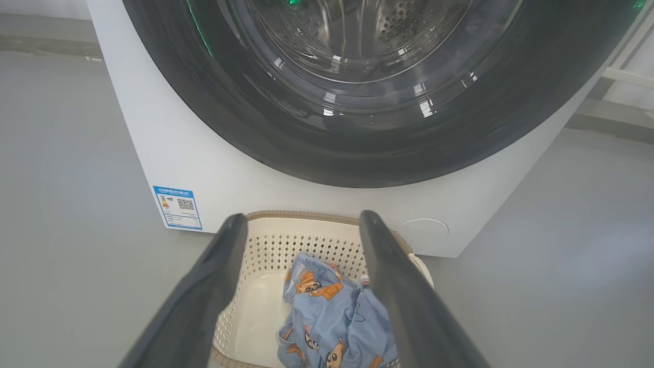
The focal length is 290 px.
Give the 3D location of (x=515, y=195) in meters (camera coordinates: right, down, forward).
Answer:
(0.506, 0.029, 0.799)

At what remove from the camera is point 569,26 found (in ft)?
0.87

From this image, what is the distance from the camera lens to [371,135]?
360 mm

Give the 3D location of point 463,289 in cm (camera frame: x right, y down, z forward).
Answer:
(25.7, 19.9, 56.5)

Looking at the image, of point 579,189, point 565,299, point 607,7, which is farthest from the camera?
point 579,189

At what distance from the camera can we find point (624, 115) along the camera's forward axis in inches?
46.88

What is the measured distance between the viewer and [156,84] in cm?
32.8

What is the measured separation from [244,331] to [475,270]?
0.45 m

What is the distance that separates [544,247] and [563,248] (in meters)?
0.05

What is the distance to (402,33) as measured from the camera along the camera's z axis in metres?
0.34

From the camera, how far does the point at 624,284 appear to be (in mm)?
631

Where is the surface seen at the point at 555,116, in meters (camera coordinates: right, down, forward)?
(0.289, -0.085, 0.369)

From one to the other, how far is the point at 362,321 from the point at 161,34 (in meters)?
0.41

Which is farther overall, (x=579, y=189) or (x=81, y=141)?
(x=579, y=189)

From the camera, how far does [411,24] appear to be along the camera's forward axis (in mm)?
334

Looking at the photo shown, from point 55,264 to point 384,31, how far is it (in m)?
0.65

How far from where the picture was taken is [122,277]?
47.6 cm

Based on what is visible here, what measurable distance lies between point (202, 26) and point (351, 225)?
34.6 cm

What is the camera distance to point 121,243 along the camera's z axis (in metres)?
0.52

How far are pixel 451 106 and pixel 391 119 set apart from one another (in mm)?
68

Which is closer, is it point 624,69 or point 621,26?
point 621,26

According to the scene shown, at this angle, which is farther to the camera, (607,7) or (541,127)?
(541,127)

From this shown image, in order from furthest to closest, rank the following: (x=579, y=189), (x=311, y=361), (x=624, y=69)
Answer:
(x=624, y=69) → (x=579, y=189) → (x=311, y=361)
